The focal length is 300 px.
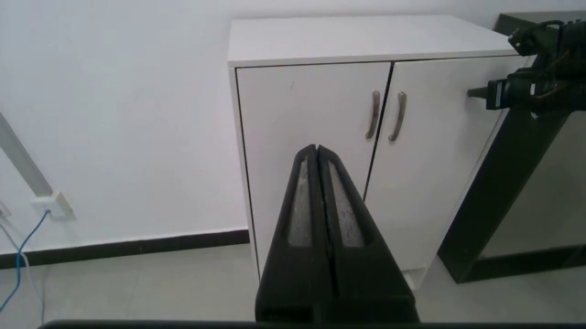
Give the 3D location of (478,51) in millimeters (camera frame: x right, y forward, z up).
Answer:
(289, 462, 181)

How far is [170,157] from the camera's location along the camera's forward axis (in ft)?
2.67

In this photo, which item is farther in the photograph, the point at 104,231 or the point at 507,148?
the point at 104,231

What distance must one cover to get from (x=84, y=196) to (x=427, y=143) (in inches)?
35.49

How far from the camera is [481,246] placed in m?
0.82

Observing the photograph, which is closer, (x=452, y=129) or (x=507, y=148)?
(x=452, y=129)

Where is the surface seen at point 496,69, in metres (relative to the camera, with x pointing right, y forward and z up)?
(0.336, 0.489, 0.162)

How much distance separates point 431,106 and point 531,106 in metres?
0.14

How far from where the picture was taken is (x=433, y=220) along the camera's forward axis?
71.9 cm

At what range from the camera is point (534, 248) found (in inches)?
35.18

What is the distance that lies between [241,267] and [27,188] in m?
0.64

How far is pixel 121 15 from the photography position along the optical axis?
0.60 meters

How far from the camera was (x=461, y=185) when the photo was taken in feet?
2.14

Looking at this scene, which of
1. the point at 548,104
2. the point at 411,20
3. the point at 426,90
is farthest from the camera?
the point at 411,20

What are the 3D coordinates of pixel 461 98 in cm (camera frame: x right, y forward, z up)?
(29.1, 51.3, 12.1)

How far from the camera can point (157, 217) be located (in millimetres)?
935

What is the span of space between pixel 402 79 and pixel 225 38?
387mm

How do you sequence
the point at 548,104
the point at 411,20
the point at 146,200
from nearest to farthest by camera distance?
the point at 548,104 → the point at 411,20 → the point at 146,200

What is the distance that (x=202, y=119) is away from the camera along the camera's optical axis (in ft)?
2.48

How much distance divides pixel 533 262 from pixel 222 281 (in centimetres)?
100.8

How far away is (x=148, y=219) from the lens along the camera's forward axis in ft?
3.08

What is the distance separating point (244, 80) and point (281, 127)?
3.81 inches
